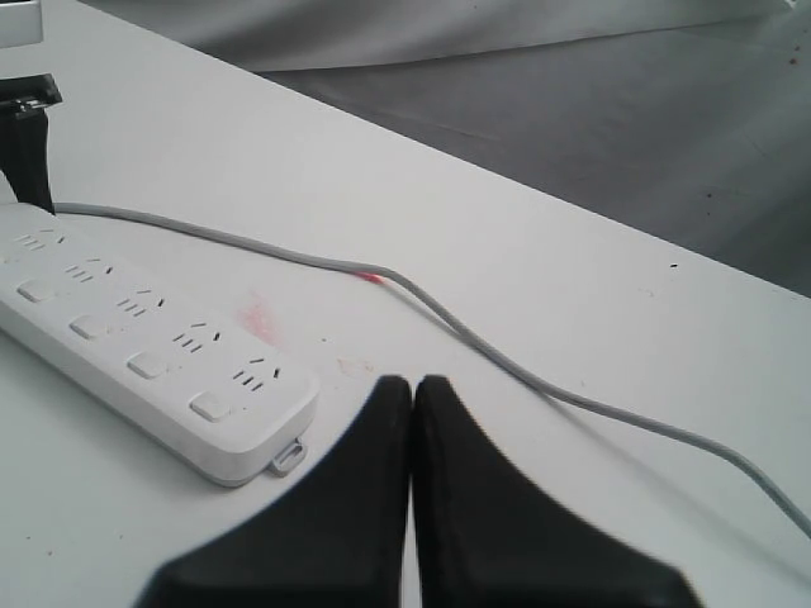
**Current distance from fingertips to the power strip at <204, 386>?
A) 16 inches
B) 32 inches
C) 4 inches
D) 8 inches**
D) 8 inches

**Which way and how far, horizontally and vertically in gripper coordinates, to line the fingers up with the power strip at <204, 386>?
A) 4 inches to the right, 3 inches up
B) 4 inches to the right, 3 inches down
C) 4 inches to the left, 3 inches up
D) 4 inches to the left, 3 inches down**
D) 4 inches to the left, 3 inches down

